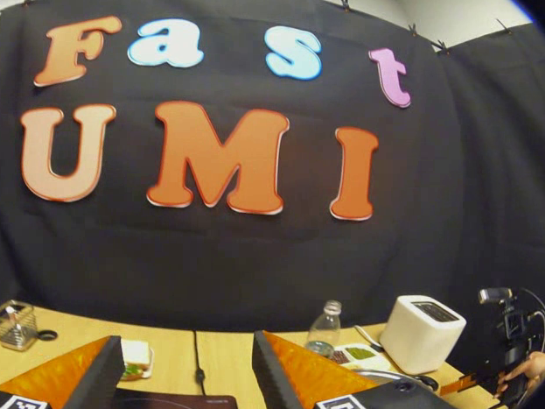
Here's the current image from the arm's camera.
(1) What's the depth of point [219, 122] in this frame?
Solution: 25.2 in
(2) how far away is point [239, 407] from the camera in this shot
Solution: 14.8 in
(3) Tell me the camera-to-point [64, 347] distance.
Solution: 15.2 in
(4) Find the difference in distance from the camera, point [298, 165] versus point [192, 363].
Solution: 8.0 in
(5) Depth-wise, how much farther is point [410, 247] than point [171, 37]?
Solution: 8.3 in
